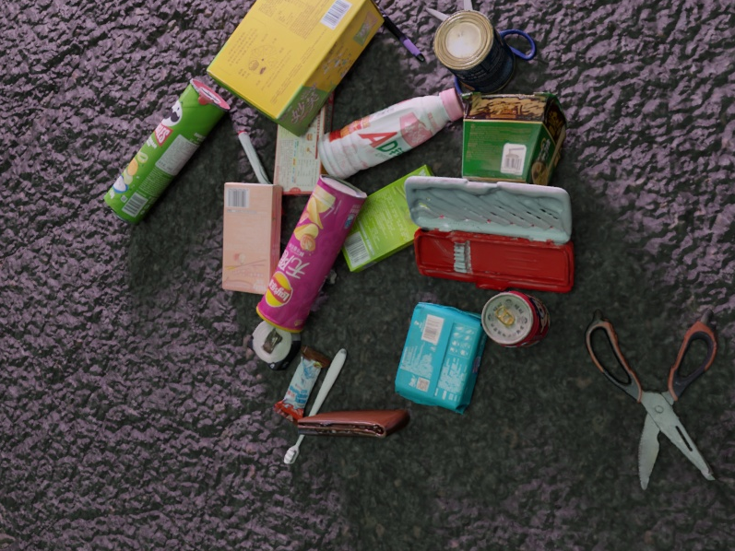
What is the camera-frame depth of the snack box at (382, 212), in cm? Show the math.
Edges: (429, 166), (350, 271)
Real size across the line of sight ≈ 17.6 cm
Apparent size = sqrt((429 - 350)^2 + (271 - 166)^2) = 131 px
Focal length ≈ 850 px
Depth = focal length * real size / apparent size = 850 * 17.6 / 131 = 114.2 cm
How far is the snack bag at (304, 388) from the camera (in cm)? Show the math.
Edges: (318, 351), (285, 417)
Real size across the line of sight ≈ 10.3 cm
Apparent size = sqrt((318 - 285)^2 + (417 - 351)^2) = 74 px
Depth = focal length * real size / apparent size = 850 * 10.3 / 74 = 118.3 cm
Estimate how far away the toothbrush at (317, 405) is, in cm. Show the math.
Edges: (344, 349), (286, 464)
Real size across the line of sight ≈ 17.8 cm
Apparent size = sqrt((344 - 286)^2 + (464 - 349)^2) = 129 px
Depth = focal length * real size / apparent size = 850 * 17.8 / 129 = 117.3 cm
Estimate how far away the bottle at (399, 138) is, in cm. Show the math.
Edges: (320, 163), (461, 101)
Real size across the line of sight ≈ 20.6 cm
Apparent size = sqrt((461 - 320)^2 + (163 - 101)^2) = 154 px
Depth = focal length * real size / apparent size = 850 * 20.6 / 154 = 113.7 cm
